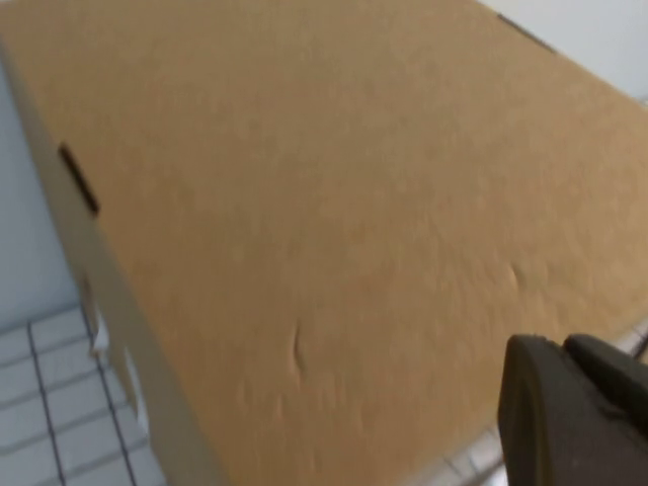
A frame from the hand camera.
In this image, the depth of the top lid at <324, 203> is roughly 28.9 centimetres.
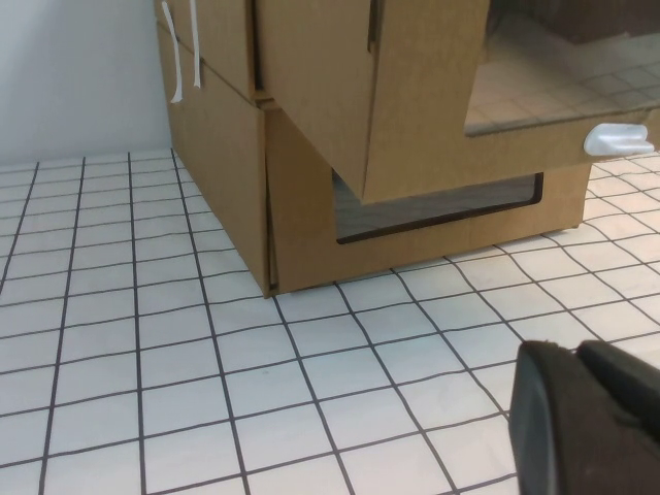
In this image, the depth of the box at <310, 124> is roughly 31.0 centimetres.
